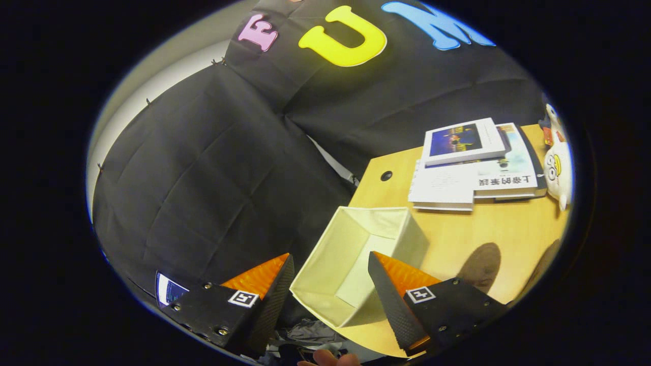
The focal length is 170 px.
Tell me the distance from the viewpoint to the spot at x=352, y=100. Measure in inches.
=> 24.4 inches.
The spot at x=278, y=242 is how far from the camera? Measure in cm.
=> 82.9 centimeters.
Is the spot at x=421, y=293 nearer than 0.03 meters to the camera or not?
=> No.
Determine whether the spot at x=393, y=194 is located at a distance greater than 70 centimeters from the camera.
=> No.
